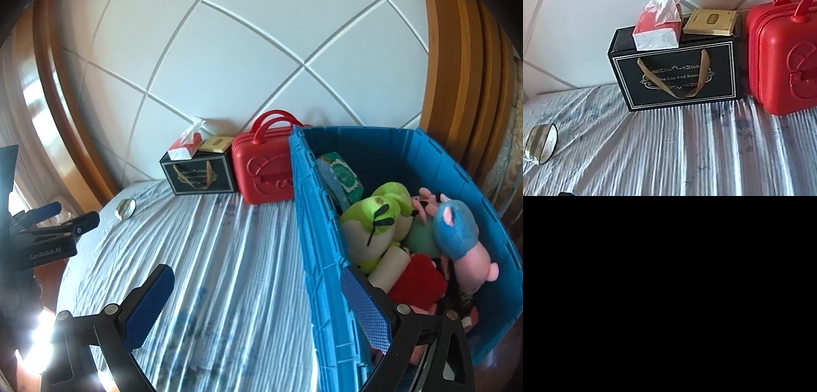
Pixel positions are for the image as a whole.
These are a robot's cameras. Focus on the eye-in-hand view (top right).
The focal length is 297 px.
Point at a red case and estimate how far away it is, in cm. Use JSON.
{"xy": [798, 59], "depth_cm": 54.1}
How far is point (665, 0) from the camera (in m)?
0.596
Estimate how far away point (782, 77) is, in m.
0.566
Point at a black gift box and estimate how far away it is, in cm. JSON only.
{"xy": [675, 73], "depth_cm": 65.7}
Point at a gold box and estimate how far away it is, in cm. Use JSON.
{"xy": [710, 23], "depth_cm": 62.4}
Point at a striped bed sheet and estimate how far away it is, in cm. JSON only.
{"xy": [702, 195], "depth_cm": 55.4}
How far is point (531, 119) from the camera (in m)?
0.775
